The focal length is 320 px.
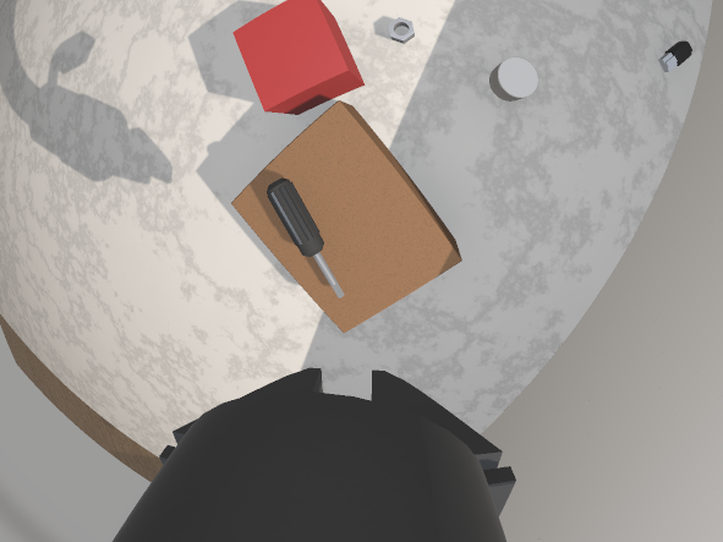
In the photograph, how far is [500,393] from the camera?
0.287 metres

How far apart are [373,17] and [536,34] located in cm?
11.6

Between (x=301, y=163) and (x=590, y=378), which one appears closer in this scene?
(x=301, y=163)

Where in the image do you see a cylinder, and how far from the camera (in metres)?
[514, 78], 0.157 metres

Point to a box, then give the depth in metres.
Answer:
(351, 218), 0.195 metres

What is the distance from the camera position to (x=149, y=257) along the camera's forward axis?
292 mm

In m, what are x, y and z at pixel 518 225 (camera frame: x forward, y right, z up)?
(0.220, 0.117, 0.034)

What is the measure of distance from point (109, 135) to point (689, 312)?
86.3 centimetres

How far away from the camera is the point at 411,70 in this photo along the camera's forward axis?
0.617 ft

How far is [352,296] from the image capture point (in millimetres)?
217

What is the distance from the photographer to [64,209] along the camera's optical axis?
293 mm

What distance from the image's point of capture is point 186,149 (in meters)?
0.237

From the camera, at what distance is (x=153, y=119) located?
0.751ft

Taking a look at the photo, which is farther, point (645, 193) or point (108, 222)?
point (108, 222)

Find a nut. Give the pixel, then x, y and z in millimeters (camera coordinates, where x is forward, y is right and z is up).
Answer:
[399,23], at (171, 24, 166)

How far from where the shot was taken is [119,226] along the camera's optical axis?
0.284 m

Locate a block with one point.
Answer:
(297, 55)

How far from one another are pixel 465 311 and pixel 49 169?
0.539 m

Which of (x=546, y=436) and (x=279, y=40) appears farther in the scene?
(x=546, y=436)

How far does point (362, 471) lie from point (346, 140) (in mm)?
172

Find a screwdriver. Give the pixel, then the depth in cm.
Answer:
[300, 225], 18.5 cm

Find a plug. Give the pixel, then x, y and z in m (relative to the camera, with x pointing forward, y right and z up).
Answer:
(666, 61), at (0.128, 0.235, 0.163)

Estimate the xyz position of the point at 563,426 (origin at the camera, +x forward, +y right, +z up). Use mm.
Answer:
(557, 446, -347)
